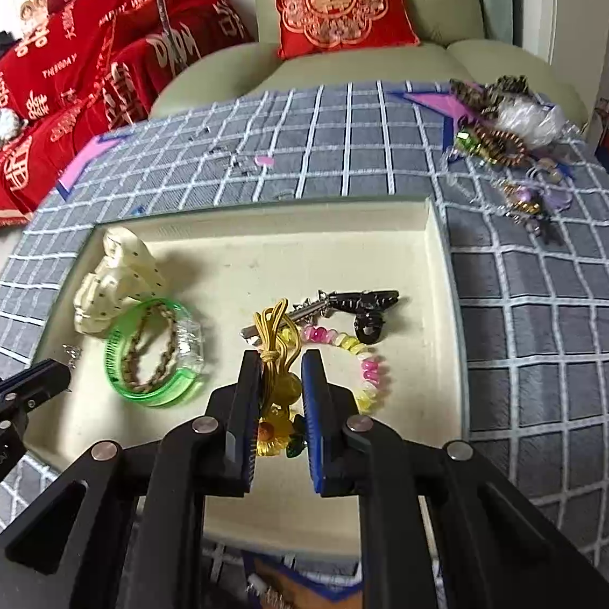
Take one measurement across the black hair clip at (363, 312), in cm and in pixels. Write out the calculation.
Physical span: about 3.0 cm
Edge pixels: (363, 292), (365, 344)
Span in pixels = sqrt((365 - 363)^2 + (344 - 292)^2) = 52 px
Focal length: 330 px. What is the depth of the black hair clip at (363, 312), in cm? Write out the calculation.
Depth = focal length * physical span / span in pixels = 330 * 3.0 / 52 = 19.0 cm
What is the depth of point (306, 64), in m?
0.731
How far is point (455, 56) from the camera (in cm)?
64.2
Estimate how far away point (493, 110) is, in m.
0.260
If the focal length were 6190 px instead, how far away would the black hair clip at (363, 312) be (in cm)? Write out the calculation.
Depth = focal length * physical span / span in pixels = 6190 * 3.0 / 52 = 357.1 cm
